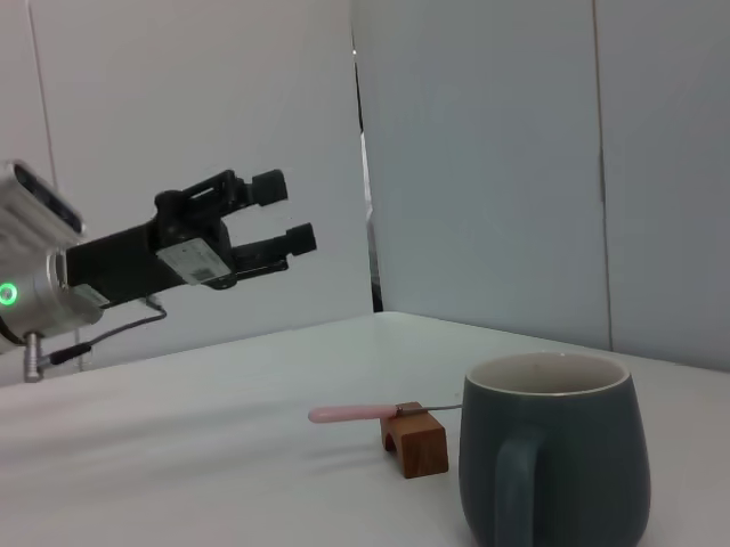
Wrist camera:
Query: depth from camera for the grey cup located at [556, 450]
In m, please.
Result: It's about 0.298 meters away.
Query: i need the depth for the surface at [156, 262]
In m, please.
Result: It's 0.474 meters away.
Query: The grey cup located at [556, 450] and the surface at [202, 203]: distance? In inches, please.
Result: Roughly 11.1 inches in a straight line.
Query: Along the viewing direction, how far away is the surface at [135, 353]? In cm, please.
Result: That's 88.0 centimeters.
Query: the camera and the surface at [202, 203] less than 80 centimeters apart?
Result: yep
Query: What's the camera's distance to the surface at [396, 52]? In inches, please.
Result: I'd say 36.8 inches.
